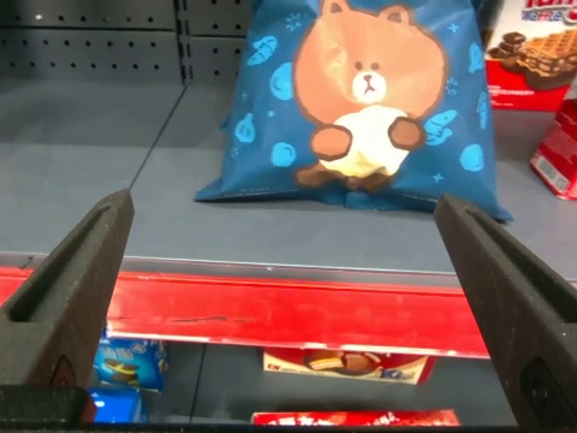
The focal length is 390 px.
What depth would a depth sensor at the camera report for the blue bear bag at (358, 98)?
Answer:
Roughly 9.4 in.
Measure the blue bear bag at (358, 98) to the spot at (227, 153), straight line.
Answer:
Roughly 3.7 in.
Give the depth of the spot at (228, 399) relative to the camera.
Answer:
Roughly 24.0 in.
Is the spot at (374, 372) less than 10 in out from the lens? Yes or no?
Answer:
No.
